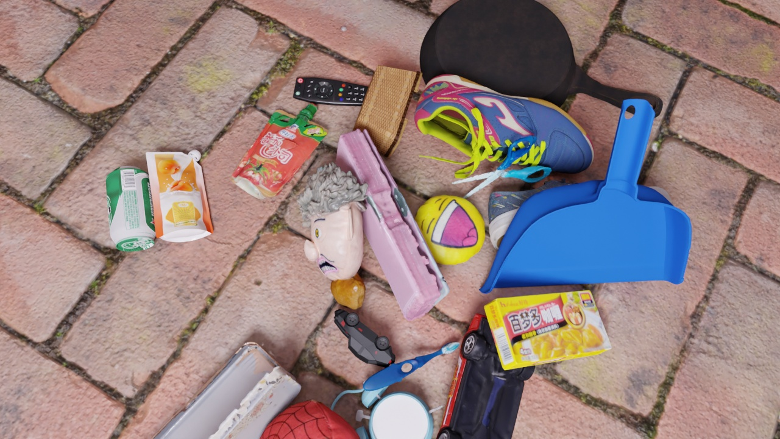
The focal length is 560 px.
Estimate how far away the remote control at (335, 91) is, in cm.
79.0
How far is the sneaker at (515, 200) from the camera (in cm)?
71.0
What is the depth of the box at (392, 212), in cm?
68.4
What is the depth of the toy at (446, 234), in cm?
71.0
